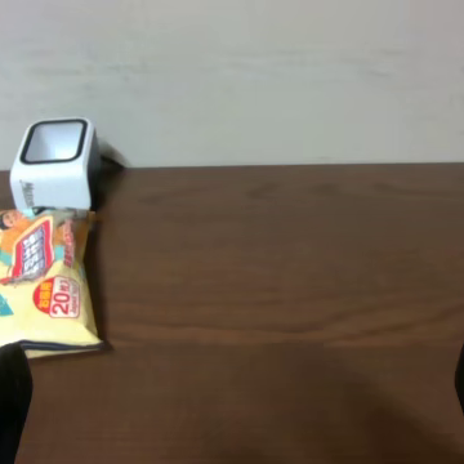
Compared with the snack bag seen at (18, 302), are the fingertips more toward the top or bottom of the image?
bottom
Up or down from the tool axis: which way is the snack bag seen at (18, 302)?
down
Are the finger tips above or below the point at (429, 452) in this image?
above
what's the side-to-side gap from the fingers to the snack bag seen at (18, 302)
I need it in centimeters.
left 15.8
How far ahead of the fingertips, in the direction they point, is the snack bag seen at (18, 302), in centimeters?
17.8
